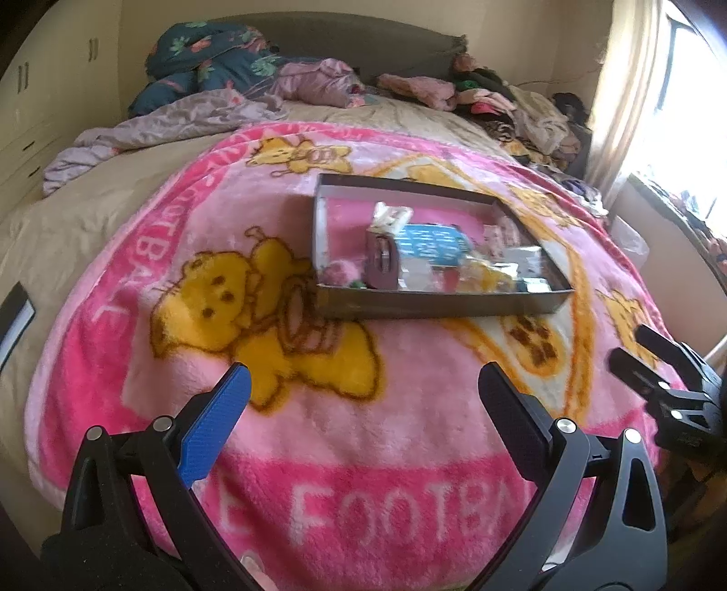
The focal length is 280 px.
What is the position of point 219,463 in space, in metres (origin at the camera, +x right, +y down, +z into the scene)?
(-0.097, 0.117, 0.145)

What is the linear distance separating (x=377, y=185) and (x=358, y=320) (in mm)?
235

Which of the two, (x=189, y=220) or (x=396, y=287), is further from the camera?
(x=189, y=220)

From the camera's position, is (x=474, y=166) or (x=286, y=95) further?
(x=286, y=95)

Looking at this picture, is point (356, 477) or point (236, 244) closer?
point (356, 477)

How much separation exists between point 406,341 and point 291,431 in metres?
0.124

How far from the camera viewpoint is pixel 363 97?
44.80 inches

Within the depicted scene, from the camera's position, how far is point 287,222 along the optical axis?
1.086ft

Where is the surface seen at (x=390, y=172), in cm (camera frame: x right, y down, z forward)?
(5.3, -22.1, 49.4)

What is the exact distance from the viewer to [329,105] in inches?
40.39

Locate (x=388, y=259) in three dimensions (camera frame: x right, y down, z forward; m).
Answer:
(0.024, -0.029, 0.260)

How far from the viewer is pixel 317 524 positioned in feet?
0.443

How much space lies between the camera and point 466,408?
207 millimetres

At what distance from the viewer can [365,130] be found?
2.218ft

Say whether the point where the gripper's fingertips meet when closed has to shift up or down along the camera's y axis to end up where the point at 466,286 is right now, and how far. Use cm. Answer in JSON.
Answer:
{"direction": "up", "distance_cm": 3.9}

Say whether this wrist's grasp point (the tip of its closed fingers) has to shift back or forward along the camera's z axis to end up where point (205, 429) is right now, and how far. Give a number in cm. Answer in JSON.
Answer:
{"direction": "back", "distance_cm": 6.1}

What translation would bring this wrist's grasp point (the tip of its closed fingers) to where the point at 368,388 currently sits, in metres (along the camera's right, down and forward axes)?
(0.005, 0.041, 0.079)

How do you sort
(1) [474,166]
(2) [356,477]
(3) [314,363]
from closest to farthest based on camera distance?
(2) [356,477] → (3) [314,363] → (1) [474,166]

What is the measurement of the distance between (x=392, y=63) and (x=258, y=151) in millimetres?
1666

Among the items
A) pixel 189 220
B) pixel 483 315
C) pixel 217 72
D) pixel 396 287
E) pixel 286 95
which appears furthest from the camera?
pixel 286 95

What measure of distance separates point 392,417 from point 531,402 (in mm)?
138

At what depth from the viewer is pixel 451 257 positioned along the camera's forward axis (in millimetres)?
334

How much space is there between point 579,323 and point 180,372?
1.464 feet

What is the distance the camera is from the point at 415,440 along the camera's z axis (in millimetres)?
186

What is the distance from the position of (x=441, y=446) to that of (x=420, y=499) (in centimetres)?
4.5

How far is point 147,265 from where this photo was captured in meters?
0.259

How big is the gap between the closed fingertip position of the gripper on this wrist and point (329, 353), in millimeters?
96
